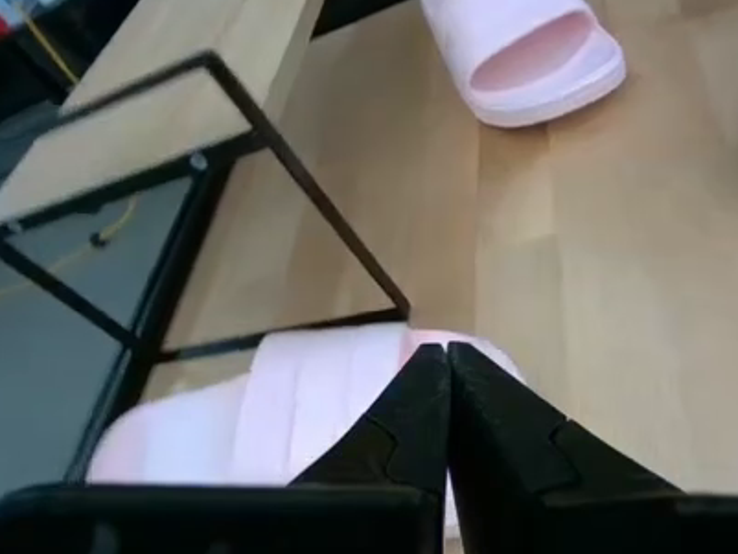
Estimate the camera's range to point (x=348, y=315). Measure in inches. Answer: Approx. 14.3 inches
Estimate the camera's range to point (x=243, y=57). Measure in inches. Answer: Approx. 11.6 inches
Estimate the camera's range to point (x=59, y=311). Measure in inches. Answer: Approx. 95.7 inches
Estimate the camera's range to point (x=153, y=173). Measure in inches. Answer: Approx. 10.6 inches
Estimate the camera's range to point (x=459, y=381). Measure in inches. Answer: Approx. 3.4 inches
Estimate the camera's range to point (x=146, y=4). Measure in inches. Answer: Approx. 18.3 inches
How far does the camera sit from point (x=626, y=267) in inches? Answer: Approx. 11.4 inches
Point (x=626, y=267) and point (x=153, y=173): distance in inches? Answer: Approx. 9.0 inches
